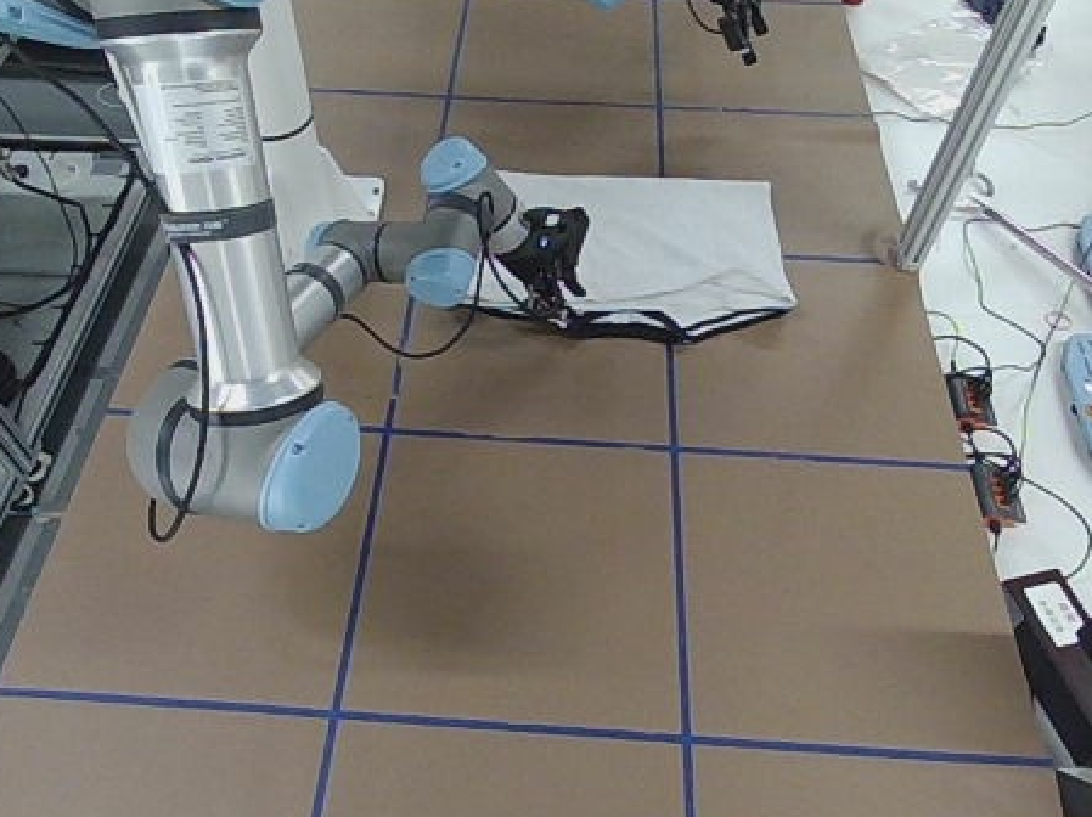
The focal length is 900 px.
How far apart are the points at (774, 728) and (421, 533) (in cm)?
48.4
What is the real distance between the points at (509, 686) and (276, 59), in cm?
86.7
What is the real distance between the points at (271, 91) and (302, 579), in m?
0.660
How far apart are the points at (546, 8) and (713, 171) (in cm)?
59.7
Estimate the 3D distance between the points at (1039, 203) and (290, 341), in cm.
157.5
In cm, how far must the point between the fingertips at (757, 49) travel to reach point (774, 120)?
13.9
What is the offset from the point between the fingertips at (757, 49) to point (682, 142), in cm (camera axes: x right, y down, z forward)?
-12.2, 14.2, 5.8
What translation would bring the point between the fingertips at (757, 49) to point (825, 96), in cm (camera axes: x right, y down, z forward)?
16.9, 2.5, 13.9
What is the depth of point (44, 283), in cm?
244.2
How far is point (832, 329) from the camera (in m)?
1.369
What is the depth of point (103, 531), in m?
1.157
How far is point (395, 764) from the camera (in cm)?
99.1
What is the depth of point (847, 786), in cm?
97.8
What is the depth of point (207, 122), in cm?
64.8
